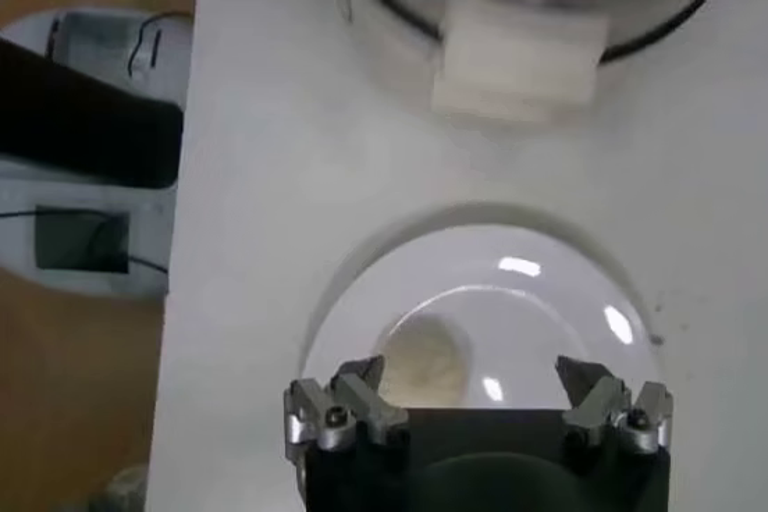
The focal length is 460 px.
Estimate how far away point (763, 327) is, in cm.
43.2
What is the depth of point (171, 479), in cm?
37.8
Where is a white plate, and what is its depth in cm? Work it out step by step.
Position in the image: (526, 302)
Edges: (328, 313), (638, 319)
Size in pixels = √((638 − 328)² + (319 − 313)²) = 310 px
Real size ≈ 26.7 cm
Depth = focal length × real size ÷ size in pixels = 460 × 26.7 ÷ 310 = 39.6 cm
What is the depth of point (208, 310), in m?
0.389
